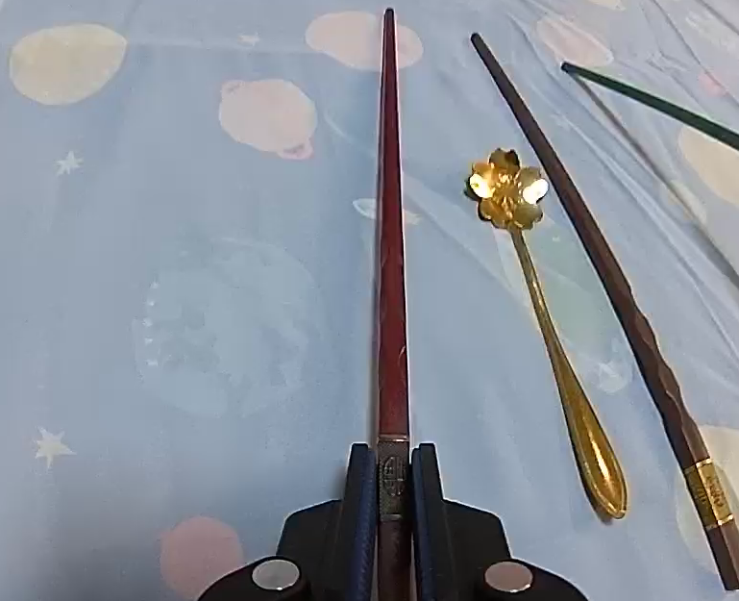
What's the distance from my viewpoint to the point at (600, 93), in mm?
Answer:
The z-distance from the camera to the point at (600, 93) is 242 millimetres.
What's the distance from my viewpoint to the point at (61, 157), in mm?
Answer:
The z-distance from the camera to the point at (61, 157) is 173 millimetres.
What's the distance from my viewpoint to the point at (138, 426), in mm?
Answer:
The z-distance from the camera to the point at (138, 426) is 133 millimetres.
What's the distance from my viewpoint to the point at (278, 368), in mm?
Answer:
The z-distance from the camera to the point at (278, 368) is 147 millimetres.
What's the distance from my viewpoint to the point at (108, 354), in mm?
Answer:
The z-distance from the camera to the point at (108, 354) is 141 millimetres.
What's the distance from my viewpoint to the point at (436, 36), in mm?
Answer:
The z-distance from the camera to the point at (436, 36) is 242 millimetres.
